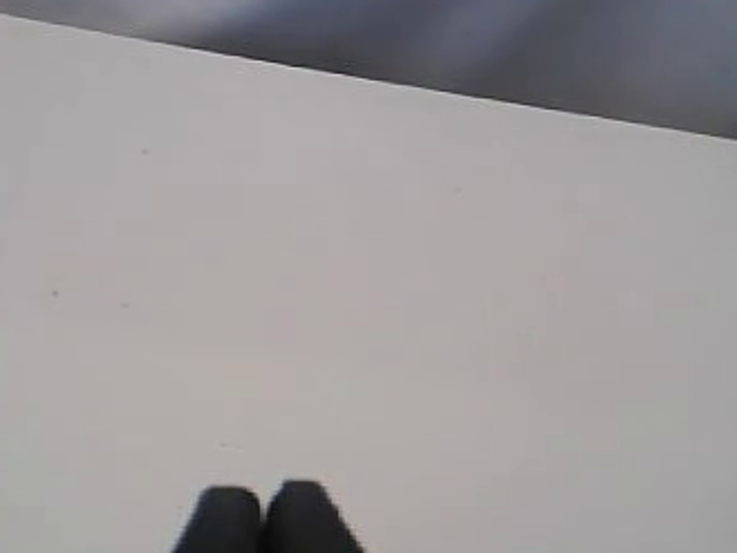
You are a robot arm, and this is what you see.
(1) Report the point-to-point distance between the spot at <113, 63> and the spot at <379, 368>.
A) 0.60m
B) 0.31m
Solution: B)
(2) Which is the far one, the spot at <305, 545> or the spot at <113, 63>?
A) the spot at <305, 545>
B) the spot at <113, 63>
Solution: B)
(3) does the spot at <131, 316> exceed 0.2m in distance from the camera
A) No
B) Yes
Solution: B)
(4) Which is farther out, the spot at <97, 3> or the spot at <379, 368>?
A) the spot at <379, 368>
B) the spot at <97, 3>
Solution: B)
